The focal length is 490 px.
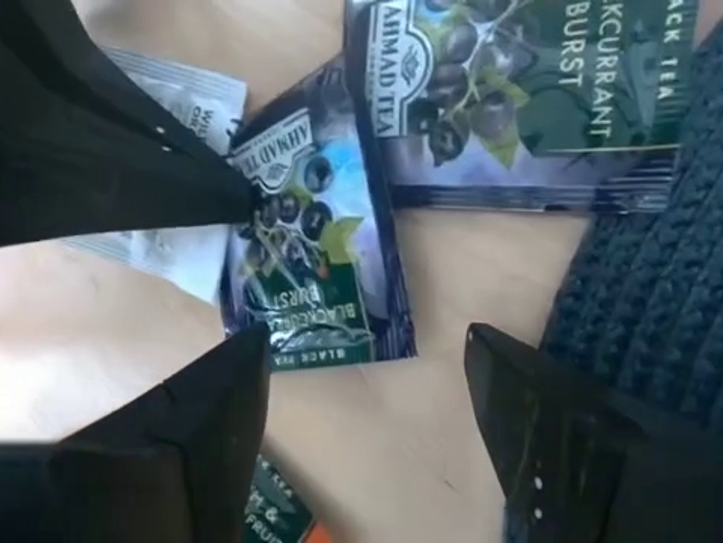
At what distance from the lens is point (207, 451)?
64 mm

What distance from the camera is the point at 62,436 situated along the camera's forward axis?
18.2 cm

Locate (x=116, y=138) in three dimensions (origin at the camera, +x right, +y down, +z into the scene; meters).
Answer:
(-0.058, -0.032, 0.111)

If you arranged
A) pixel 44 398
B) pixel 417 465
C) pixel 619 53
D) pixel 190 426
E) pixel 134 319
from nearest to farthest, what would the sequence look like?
pixel 190 426 < pixel 619 53 < pixel 417 465 < pixel 134 319 < pixel 44 398

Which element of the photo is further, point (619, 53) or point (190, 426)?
point (619, 53)

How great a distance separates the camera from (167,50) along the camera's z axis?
15.9 centimetres

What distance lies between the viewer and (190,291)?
150 millimetres

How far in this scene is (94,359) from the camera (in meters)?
0.174

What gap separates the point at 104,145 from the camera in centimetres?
10.8

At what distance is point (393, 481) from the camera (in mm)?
120

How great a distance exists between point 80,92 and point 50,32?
0.014 meters

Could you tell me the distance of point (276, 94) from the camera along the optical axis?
0.454ft

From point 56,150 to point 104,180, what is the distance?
0.014 m

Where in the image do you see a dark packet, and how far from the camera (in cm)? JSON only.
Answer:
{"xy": [306, 240], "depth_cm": 12.5}

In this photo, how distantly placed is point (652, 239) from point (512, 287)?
0.027 m

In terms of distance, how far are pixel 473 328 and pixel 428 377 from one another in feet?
0.060

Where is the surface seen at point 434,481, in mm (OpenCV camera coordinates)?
(17, 49, 116)
